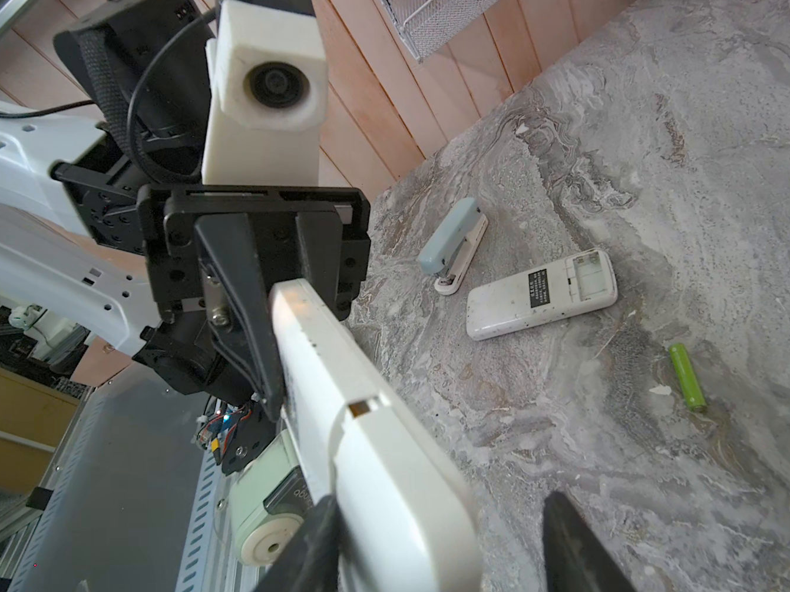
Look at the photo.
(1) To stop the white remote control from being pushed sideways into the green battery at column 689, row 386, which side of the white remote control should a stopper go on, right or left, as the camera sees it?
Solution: right
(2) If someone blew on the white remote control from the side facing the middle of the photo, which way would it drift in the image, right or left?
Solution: right
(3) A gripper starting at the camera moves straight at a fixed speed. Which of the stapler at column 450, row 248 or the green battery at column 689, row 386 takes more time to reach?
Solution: the stapler
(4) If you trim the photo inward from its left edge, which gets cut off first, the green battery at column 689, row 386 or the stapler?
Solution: the stapler
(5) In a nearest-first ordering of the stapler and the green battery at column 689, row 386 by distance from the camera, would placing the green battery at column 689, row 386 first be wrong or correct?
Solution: correct
